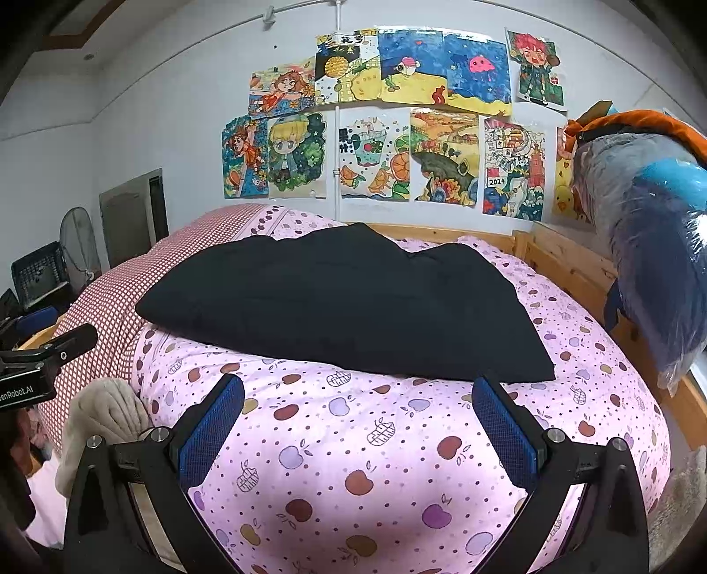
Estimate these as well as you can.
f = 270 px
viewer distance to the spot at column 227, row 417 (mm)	92
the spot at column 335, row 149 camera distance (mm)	917
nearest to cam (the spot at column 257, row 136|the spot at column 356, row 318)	spot at column 356, row 318
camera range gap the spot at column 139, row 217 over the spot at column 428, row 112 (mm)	373
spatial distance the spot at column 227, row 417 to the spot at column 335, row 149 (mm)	1025
